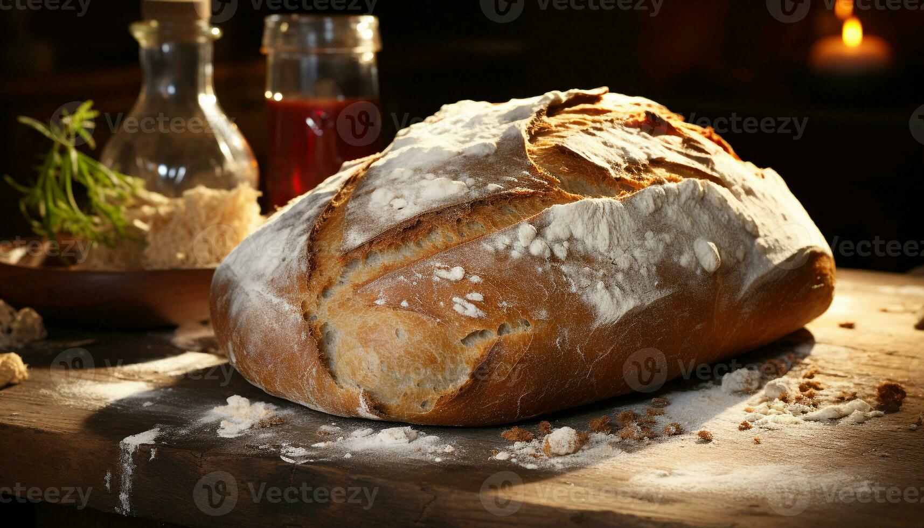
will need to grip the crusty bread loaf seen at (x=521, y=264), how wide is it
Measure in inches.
5.6
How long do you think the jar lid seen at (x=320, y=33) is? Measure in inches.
2.6
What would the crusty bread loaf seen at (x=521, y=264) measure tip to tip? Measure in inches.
11.1
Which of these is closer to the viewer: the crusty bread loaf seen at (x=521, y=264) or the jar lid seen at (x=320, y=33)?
crusty bread loaf
